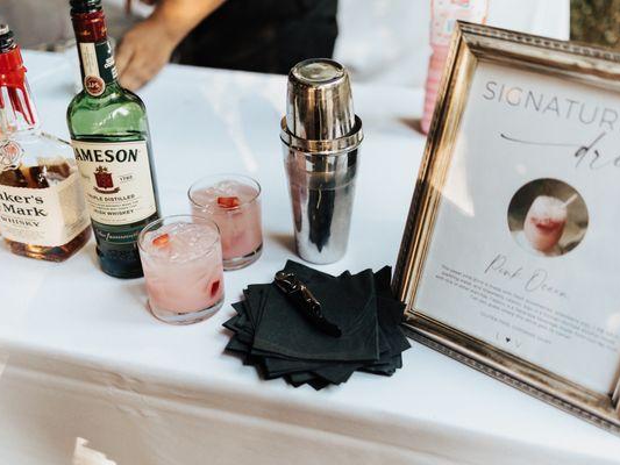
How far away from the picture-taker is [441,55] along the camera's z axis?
0.96 metres

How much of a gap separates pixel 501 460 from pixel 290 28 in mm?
1457

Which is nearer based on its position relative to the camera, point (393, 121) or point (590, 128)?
point (590, 128)

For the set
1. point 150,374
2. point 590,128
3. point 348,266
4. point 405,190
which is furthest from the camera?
point 405,190

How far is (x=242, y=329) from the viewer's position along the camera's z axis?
0.66 metres

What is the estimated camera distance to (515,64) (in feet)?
1.83

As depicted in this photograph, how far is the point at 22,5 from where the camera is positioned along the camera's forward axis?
197 cm

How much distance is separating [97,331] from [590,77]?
553mm

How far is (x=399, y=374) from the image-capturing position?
632mm

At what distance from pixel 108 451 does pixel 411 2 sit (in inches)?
65.7

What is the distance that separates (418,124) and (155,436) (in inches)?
25.8

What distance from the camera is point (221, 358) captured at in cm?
65

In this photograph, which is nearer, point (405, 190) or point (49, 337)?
point (49, 337)

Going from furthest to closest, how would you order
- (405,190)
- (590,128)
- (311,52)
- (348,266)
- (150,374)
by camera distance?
(311,52) → (405,190) → (348,266) → (150,374) → (590,128)

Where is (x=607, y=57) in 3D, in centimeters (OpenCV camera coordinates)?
(24, -14, 51)

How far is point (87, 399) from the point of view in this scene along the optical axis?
28.2 inches

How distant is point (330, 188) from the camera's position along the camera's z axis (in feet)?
2.37

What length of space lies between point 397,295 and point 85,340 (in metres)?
0.34

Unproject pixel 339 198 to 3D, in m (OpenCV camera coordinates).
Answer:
(0.03, -0.04, 0.74)

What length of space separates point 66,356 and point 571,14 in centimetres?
282

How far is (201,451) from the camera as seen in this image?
0.72m

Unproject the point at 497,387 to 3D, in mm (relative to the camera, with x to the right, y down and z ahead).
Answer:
(186, 154, 619)

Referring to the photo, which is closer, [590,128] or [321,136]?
[590,128]
